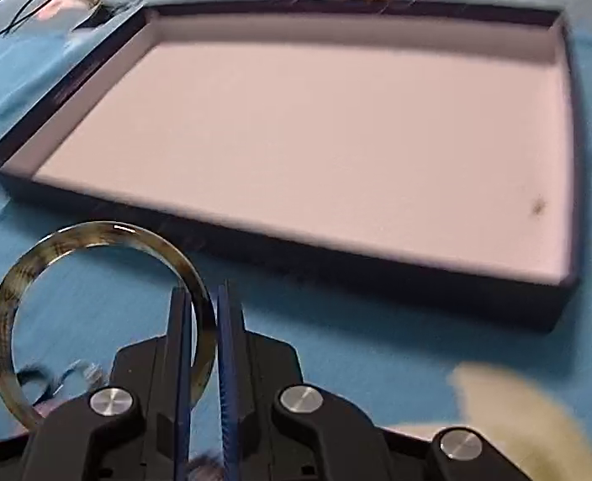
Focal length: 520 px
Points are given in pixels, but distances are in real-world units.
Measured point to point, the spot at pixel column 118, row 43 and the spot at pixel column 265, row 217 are 202 mm apart.
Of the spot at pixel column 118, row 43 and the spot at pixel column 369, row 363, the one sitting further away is the spot at pixel column 118, row 43.
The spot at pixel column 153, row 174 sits 269 mm from the camera.
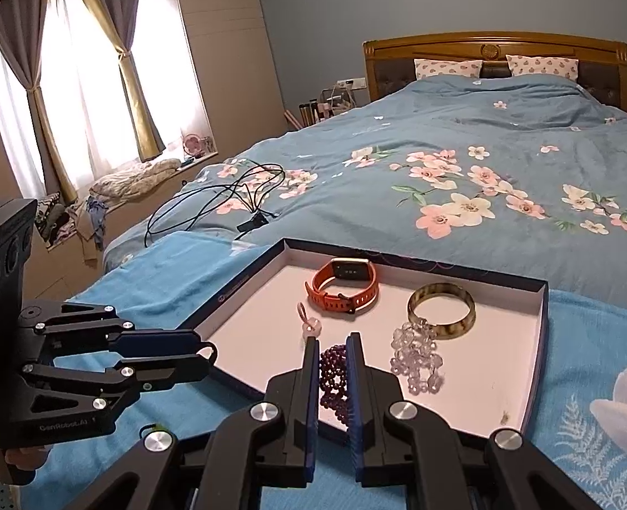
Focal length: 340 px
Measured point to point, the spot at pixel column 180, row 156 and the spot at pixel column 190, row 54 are 807 mm apart.
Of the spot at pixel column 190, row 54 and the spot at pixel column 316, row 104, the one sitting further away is the spot at pixel column 316, row 104.
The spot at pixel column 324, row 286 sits 367 mm from the camera.
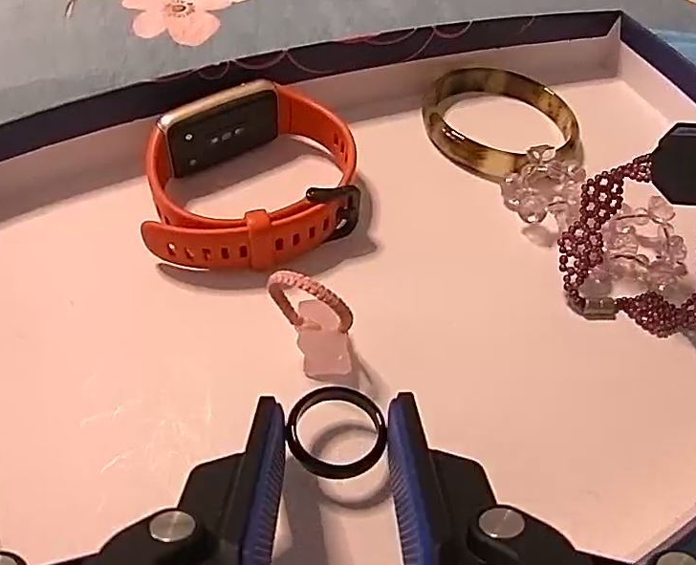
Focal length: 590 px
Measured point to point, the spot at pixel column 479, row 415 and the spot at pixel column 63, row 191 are 152 mm apart.
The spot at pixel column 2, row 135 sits 169 mm from the camera.
